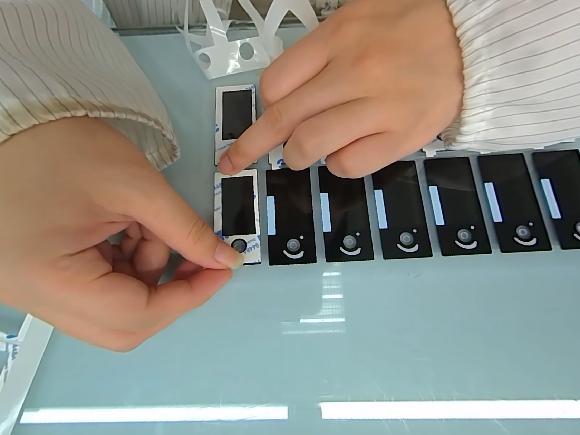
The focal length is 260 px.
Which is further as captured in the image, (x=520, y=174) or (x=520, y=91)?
(x=520, y=174)

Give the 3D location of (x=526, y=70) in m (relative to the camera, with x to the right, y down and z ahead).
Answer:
(0.097, -0.060, 0.107)

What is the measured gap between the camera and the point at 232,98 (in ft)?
0.58

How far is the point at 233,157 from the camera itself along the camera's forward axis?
0.494 feet

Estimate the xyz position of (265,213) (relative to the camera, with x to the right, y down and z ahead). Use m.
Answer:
(-0.015, -0.003, 0.157)

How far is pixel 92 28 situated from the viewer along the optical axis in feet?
0.52

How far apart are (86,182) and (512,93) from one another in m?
0.18

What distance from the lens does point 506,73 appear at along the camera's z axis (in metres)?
0.11

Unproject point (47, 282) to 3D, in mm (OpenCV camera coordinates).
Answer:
(-84, 23, 90)

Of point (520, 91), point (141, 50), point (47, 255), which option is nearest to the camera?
point (47, 255)

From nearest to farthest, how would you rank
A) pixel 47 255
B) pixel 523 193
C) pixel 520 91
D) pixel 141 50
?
pixel 47 255 → pixel 520 91 → pixel 523 193 → pixel 141 50

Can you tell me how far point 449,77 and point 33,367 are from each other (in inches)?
10.11

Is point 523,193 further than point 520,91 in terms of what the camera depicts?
Yes

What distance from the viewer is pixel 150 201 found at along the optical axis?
112mm

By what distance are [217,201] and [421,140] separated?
11.6 cm

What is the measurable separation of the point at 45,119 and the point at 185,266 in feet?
0.27

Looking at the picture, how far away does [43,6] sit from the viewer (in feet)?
0.47

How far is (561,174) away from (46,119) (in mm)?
283

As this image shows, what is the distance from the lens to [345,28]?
0.362 ft

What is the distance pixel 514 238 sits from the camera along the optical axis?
147mm

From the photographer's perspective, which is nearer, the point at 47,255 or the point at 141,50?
the point at 47,255

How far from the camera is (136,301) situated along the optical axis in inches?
4.18
